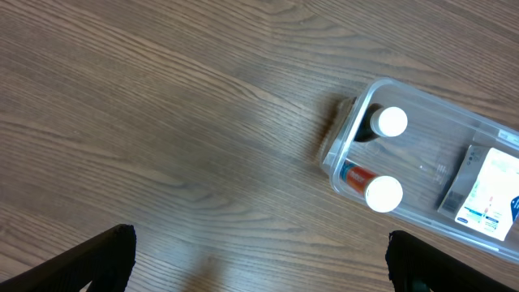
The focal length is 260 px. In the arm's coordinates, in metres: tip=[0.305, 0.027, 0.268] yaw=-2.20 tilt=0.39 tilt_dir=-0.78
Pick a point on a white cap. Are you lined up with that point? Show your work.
White cap: at (388, 122)
Going straight down, the gripper lands at: (247, 155)
Error right in the image ~ 0.135 m
Error up in the image ~ 0.047 m
Image right, in the arm's axes = (cos(yaw), sin(yaw)) = (cos(-2.20), sin(-2.20)) = (-0.589, -0.808)
Image up, in the arm's axes = (-sin(yaw), cos(yaw)) = (0.808, -0.589)
Move = error right * image right + error up * image up = 0.135 * (-0.589, -0.808) + 0.047 * (0.808, -0.589) = (-0.042, -0.137) m
Goal = tip + move = (0.305, 0.027) + (-0.042, -0.137) = (0.263, -0.110) m
Length of the move = sqrt((-0.042)**2 + (-0.137)**2) = 0.143 m
Lined up (within 0.02 m)? 0.143 >= 0.02, so no
